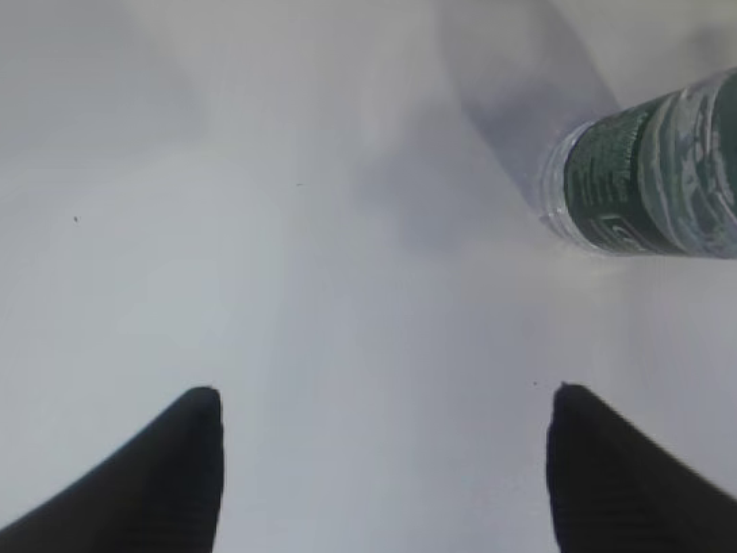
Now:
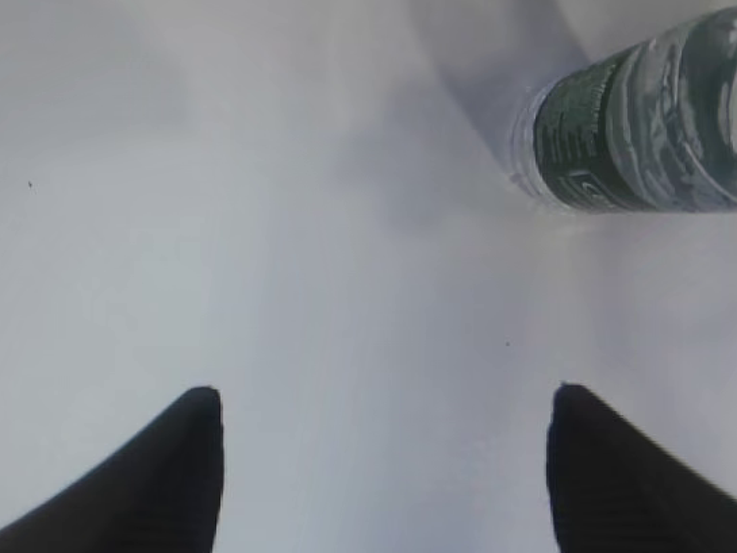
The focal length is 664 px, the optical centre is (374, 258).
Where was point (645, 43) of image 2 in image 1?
[677, 94]
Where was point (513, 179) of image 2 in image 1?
[542, 219]
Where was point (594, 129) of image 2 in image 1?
[626, 175]
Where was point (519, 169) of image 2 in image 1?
[549, 210]
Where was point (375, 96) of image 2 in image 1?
[409, 136]
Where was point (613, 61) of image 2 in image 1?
[645, 110]
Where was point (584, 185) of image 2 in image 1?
[615, 229]
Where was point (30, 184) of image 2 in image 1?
[76, 210]
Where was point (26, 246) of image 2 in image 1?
[69, 270]
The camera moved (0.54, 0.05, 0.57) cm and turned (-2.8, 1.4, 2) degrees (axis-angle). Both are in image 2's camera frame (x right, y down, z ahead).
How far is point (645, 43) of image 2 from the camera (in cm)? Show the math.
Match in image 1: (677, 94)
Lens distortion: small
Without the rotation = (677, 94) rotated by (2.8, -1.4, -2) degrees = (655, 51)
Disparity in x = 655 - 645 = 10 px
Pixels from centre = 655 - 374 = 281 px
Depth = (focal length * move right - pixels from centre * move ahead) / disparity = (664 * 0.54 - 281 * 0.57) / 10 = (358.56 - 160.17) / 10 = 198.39 / 10 = 19.8 cm
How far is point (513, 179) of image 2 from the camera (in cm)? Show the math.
Match in image 1: (542, 219)
Lens distortion: small
Without the rotation = (542, 219) rotated by (2.8, -1.4, -2) degrees = (523, 181)
Disparity in x = 523 - 513 = 10 px
Pixels from centre = 523 - 374 = 149 px
Depth = (focal length * move right - pixels from centre * move ahead) / disparity = (664 * 0.54 - 149 * 0.57) / 10 = (358.56 - 84.93) / 10 = 273.63 / 10 = 27.4 cm
